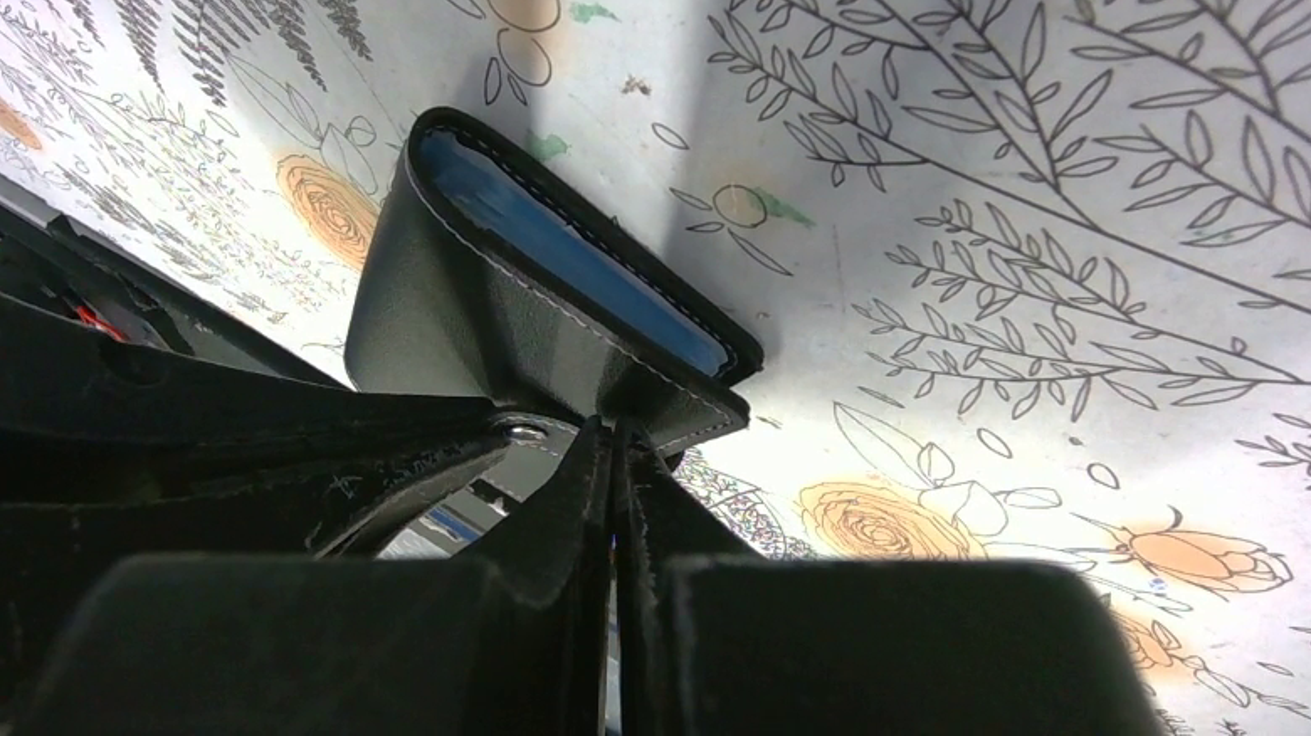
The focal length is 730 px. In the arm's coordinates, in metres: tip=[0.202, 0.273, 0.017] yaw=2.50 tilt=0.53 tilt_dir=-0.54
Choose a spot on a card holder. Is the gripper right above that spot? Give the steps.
Card holder: pixel (525, 311)
Spot straight below the gripper: (651, 374)
Offset right in the image ≈ -0.017 m
Offset up in the image ≈ 0.030 m
Image right, in the arm's axes = (cos(yaw), sin(yaw)) = (cos(2.50), sin(2.50)) = (-0.801, 0.598)
Image up, in the arm's axes = (-sin(yaw), cos(yaw)) = (-0.598, -0.801)
Move = offset right · image right + offset up · image up = -0.017 · (-0.801, 0.598) + 0.030 · (-0.598, -0.801) = (-0.004, -0.034) m
New position = tip + move = (0.202, 0.273) + (-0.004, -0.034) = (0.198, 0.239) m
Distance to move = √((-0.004)² + (-0.034)²) = 0.034 m
Lined up (within 0.02 m)? 0.034 ≥ 0.02, so no
